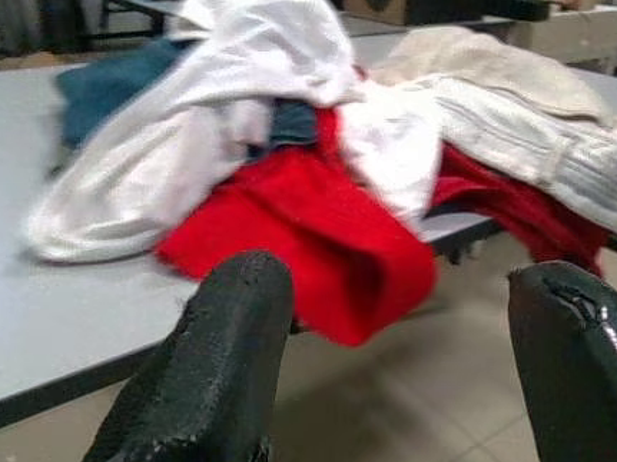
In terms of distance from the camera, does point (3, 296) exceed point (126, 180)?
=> no
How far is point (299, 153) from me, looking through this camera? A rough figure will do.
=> approx. 45 centimetres
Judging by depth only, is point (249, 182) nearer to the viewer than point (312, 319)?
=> no
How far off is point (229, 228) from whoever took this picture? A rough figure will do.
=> approx. 39 centimetres
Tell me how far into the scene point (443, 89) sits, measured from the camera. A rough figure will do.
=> approx. 51 centimetres
